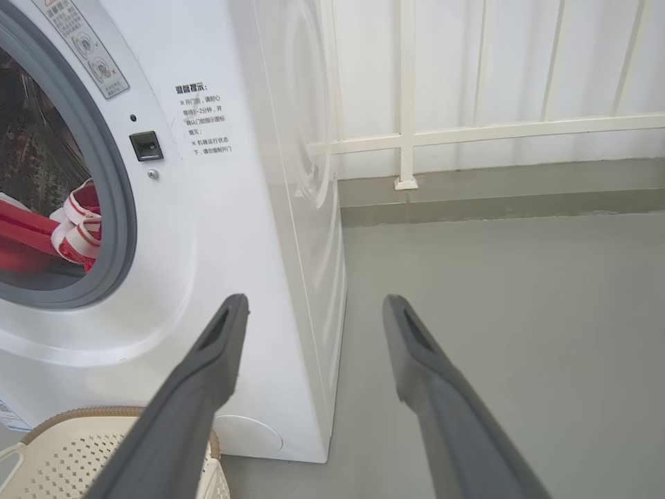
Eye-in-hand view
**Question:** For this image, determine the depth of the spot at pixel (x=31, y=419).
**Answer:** 504 millimeters

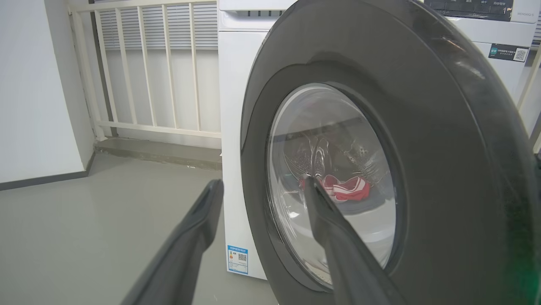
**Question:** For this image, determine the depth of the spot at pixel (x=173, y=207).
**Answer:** 1094 millimeters

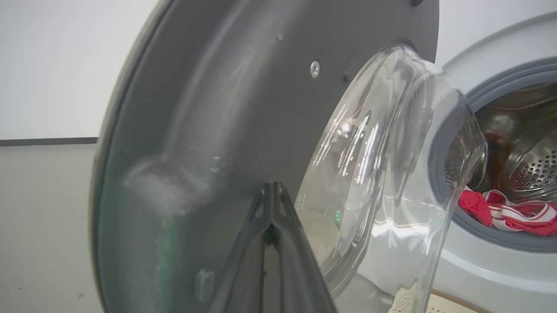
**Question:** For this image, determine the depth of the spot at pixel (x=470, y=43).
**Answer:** 322 millimeters

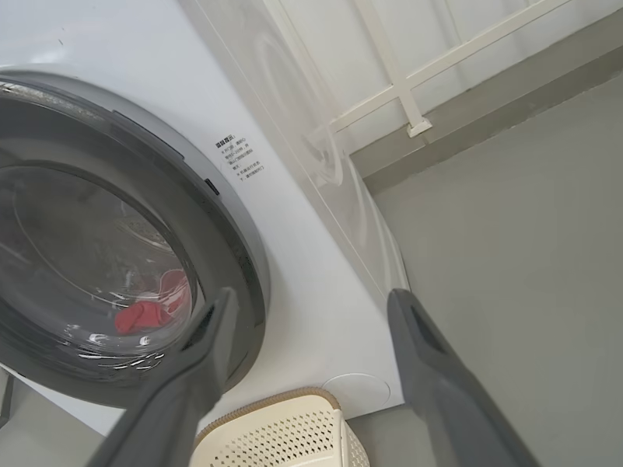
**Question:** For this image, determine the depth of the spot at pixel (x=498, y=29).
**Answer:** 1174 millimeters

